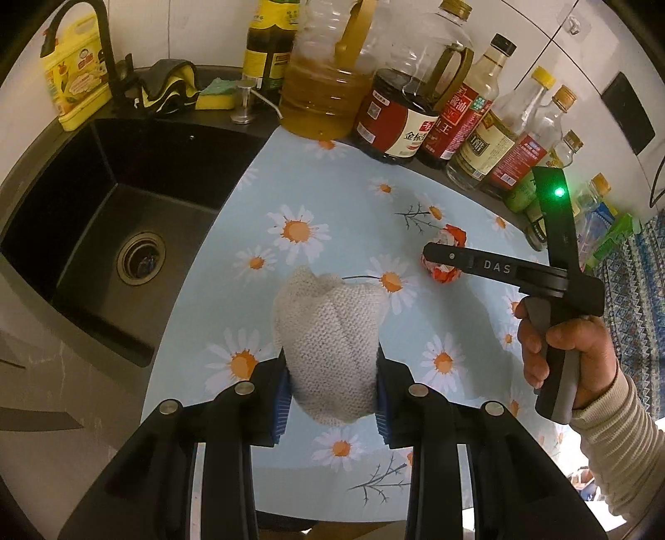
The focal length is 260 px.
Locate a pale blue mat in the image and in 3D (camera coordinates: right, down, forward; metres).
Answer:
(333, 195), at (-0.001, -0.094, 0.281)

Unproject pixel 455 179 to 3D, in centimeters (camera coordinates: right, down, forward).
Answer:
(19.3, -15.7, 35.6)

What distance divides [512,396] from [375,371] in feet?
0.900

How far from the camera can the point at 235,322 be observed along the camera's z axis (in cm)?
19.8

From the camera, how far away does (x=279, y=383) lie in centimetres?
7.9

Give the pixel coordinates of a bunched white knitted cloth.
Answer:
(328, 332)

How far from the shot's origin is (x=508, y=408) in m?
0.226

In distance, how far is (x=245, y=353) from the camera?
191mm

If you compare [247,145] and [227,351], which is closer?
[227,351]

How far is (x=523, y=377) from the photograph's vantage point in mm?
249

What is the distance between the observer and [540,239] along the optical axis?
343 mm

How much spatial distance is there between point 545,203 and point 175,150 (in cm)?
48.1

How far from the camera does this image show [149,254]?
0.391m

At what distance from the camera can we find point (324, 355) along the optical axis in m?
0.085

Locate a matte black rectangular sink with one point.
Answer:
[104,215]

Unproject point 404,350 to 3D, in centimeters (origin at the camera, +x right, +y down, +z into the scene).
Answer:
(6.6, 6.8, 22.6)

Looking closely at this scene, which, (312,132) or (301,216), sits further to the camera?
(312,132)

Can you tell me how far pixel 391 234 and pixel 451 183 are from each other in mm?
179

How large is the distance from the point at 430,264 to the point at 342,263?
9.3 centimetres

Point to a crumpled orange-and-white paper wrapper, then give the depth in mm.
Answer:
(445, 273), 247 mm

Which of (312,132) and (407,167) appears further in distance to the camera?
(407,167)
